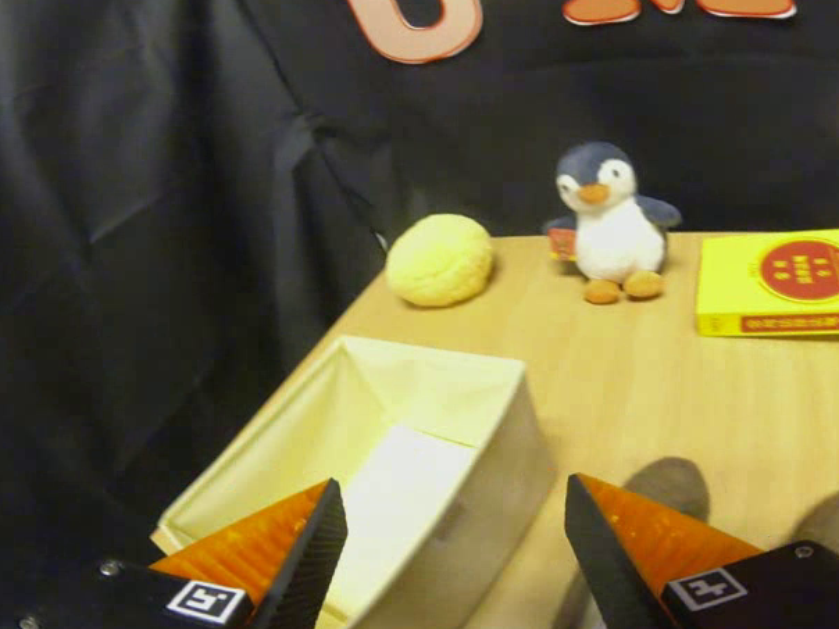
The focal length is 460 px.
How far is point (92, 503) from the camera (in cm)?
56.6
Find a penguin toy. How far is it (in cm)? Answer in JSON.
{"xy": [618, 221], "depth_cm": 53.9}
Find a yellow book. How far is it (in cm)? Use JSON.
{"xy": [798, 283], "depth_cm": 40.8}
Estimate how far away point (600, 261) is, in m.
0.56
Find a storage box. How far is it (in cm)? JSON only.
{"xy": [402, 418], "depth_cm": 46.7}
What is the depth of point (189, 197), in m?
0.81
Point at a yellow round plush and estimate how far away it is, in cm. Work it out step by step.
Location: (439, 258)
Endpoints: (386, 260), (492, 260)
Size in the image = 492 − 386 = 106 px
Physical size ≈ 15.3 cm
Distance = focal length × physical size ÷ size in the image = 460 × 15.3 ÷ 106 = 66.4 cm
